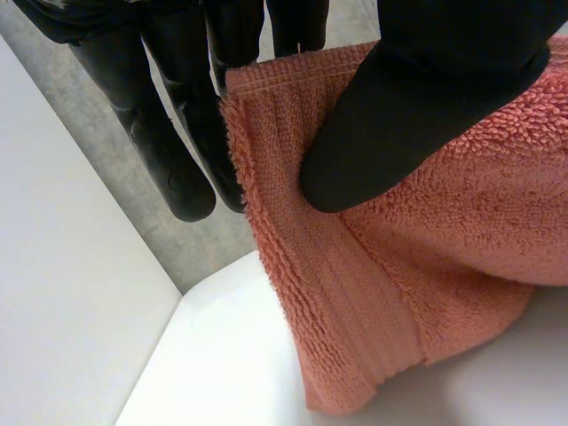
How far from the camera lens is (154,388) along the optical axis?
384mm

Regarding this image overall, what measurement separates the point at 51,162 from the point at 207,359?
37.5 cm

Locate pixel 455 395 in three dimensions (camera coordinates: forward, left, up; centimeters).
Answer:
(18.2, -9.0, -9.5)

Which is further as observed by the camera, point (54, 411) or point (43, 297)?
point (43, 297)

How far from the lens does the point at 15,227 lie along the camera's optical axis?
0.39 metres

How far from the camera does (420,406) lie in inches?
7.36

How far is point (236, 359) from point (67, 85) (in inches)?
21.93

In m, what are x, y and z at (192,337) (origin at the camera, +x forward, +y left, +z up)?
(0.454, 0.121, -0.159)

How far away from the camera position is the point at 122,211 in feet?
2.07

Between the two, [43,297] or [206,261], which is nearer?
[43,297]

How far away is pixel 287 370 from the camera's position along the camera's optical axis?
28.1 cm

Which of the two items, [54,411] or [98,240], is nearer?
[54,411]

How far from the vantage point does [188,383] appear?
13.85 inches

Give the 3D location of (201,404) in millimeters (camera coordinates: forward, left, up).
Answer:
(306, 74, -167)

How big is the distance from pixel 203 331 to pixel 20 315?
198mm

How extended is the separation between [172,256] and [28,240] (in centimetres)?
29.5

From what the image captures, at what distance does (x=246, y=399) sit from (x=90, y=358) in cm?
21.5

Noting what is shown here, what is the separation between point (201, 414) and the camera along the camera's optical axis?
293 mm

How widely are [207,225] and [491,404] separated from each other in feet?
1.83

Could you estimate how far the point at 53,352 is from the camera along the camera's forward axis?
1.137 ft

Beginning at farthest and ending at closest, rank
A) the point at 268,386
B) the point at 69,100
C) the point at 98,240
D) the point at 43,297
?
the point at 69,100 > the point at 98,240 > the point at 43,297 > the point at 268,386

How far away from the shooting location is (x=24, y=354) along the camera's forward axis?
0.32 meters

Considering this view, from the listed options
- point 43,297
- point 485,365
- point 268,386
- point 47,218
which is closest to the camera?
point 485,365
